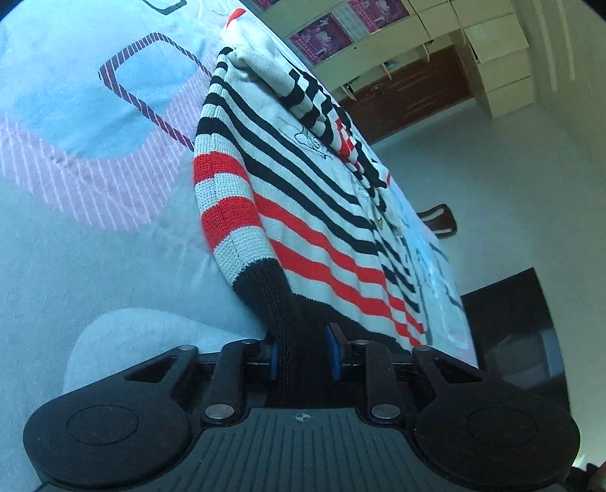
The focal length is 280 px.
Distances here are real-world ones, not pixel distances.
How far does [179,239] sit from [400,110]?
3.797 m

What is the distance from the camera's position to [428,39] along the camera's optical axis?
1.899m

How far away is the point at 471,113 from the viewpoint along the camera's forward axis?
9.248 feet

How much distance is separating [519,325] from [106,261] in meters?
2.323

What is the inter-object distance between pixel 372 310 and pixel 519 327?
209.7 cm

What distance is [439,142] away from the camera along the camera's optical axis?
118.55 inches

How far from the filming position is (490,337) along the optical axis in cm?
174.0

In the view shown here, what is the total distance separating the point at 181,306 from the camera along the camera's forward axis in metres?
0.102

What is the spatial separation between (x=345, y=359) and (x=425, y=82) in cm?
374.0

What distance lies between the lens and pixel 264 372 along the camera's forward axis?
94 millimetres

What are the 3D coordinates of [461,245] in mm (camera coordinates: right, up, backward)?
(1529, 172, -2435)

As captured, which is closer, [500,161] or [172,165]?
[172,165]

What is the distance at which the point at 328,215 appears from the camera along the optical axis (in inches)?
10.35

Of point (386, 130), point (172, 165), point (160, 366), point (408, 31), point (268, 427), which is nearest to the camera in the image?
point (268, 427)

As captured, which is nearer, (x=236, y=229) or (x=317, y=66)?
(x=236, y=229)

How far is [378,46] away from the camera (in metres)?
2.049

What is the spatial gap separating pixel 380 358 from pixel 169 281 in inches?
3.23

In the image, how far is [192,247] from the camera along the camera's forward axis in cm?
11.9

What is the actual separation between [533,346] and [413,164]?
2.476 meters

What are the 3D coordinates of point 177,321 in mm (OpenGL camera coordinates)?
(-47, -22, -98)

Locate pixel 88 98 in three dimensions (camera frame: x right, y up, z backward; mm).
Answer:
(-100, 77, -87)

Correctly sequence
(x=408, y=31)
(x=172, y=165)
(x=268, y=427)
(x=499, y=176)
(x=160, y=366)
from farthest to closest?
(x=499, y=176)
(x=408, y=31)
(x=172, y=165)
(x=160, y=366)
(x=268, y=427)

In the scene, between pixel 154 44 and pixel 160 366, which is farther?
pixel 154 44
